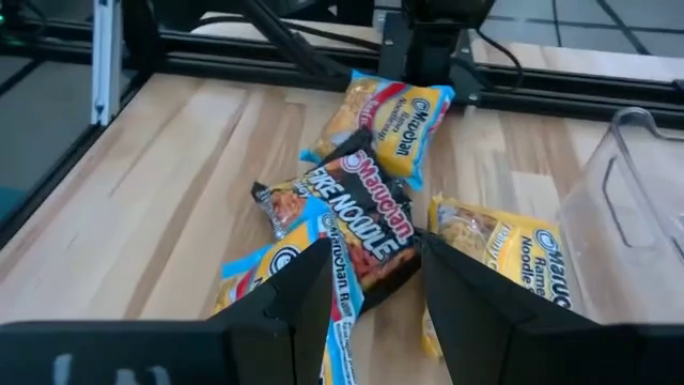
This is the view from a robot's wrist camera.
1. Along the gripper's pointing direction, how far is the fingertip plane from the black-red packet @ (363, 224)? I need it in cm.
Approx. 14.4 cm.
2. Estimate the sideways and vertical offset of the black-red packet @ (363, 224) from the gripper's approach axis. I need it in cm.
0.2 cm left, then 6.0 cm down.
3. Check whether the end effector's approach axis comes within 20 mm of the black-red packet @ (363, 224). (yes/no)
No.
